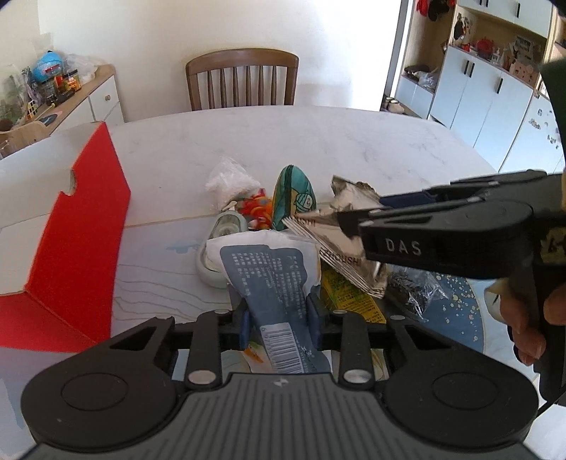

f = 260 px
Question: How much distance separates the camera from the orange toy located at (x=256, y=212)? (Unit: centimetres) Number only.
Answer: 26.9

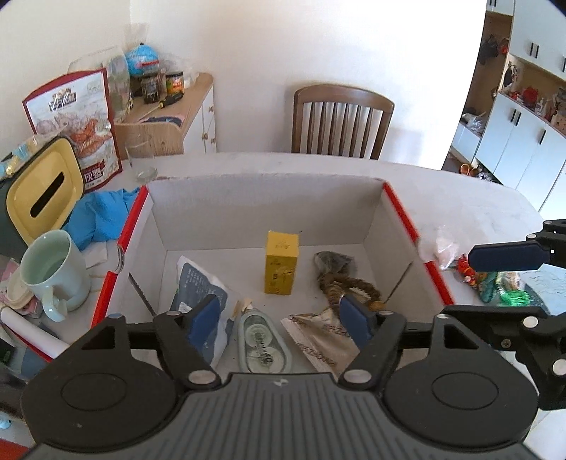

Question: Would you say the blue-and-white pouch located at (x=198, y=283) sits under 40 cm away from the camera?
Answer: Yes.

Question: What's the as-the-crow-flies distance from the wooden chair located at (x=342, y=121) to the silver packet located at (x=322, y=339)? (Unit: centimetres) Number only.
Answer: 105.0

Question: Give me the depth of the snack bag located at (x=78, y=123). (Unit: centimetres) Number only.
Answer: 32.9

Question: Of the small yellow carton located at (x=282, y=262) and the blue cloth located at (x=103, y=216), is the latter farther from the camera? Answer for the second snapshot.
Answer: Yes.

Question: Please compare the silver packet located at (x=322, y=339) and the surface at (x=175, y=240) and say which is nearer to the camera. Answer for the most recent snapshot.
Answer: silver packet located at (x=322, y=339)

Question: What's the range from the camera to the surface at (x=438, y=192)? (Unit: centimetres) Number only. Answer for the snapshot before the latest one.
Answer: 16.6

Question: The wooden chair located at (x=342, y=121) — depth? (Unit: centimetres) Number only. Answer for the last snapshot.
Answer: 106.6

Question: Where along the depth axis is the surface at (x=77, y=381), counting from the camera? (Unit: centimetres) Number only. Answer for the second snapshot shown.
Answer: 4.5

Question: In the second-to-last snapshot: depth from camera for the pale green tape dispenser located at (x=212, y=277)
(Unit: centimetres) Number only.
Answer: 22.0

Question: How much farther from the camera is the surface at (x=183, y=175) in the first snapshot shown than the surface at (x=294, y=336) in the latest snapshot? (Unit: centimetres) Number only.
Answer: 8.3

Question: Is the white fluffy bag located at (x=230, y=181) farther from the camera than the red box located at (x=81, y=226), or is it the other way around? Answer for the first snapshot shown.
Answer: white fluffy bag

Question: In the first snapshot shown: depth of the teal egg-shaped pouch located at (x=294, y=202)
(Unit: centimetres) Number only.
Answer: 22.3

